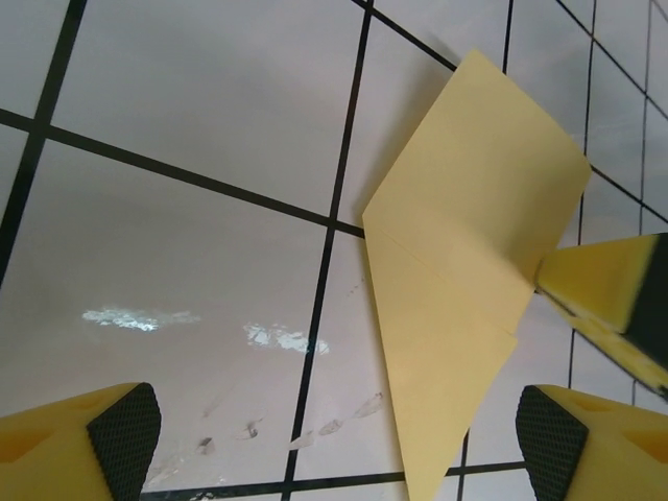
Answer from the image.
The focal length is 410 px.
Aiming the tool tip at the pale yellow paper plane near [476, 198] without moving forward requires 7 cm right and 1 cm up.
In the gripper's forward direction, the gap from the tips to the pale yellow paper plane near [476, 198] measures 12 cm.
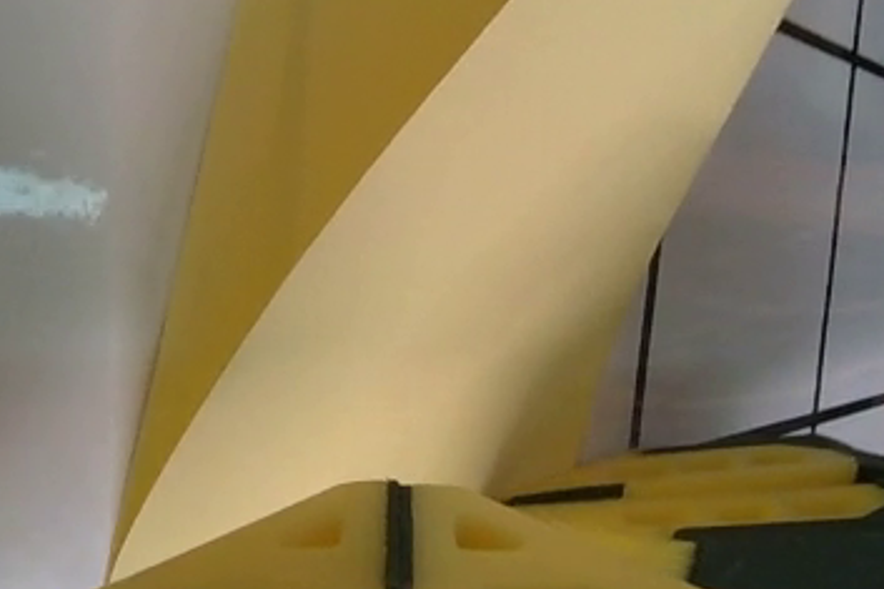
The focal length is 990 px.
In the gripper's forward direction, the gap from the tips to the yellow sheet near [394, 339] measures 5 cm.
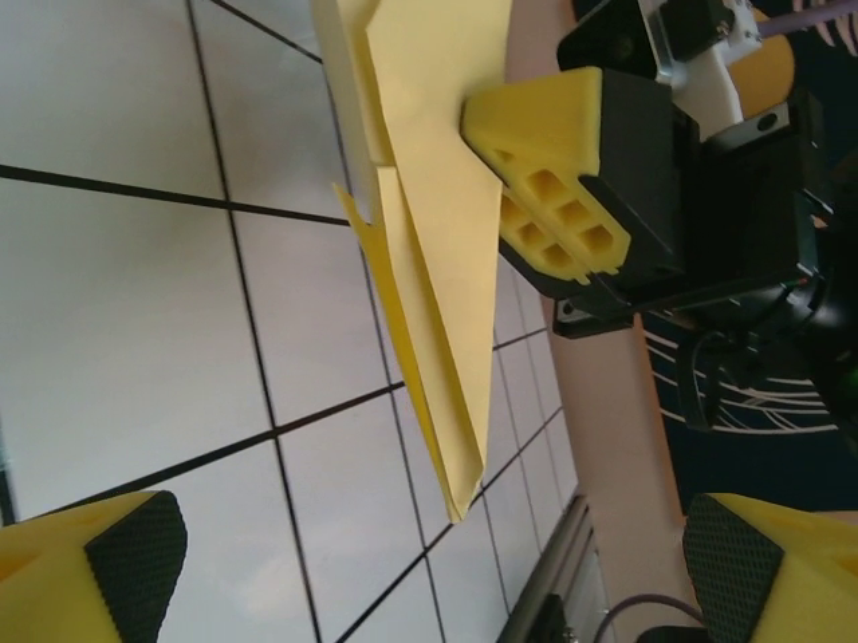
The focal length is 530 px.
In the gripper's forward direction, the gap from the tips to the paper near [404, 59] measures 8 cm.
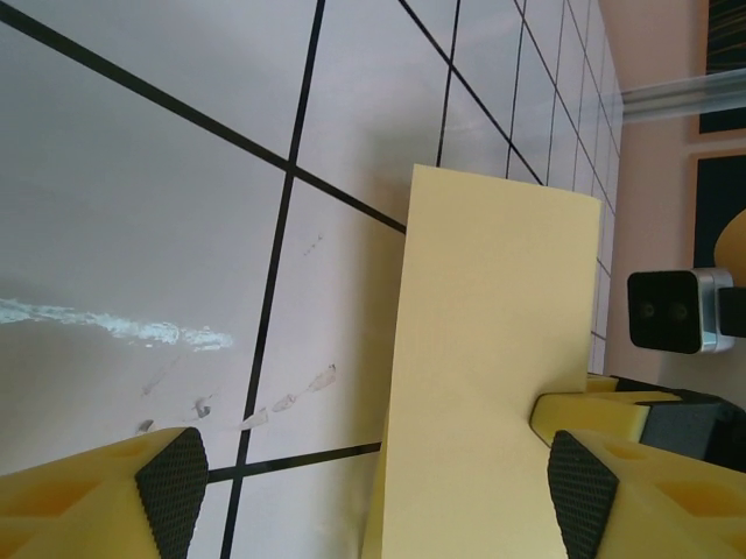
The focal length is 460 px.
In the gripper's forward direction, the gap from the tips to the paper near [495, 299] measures 9 cm.
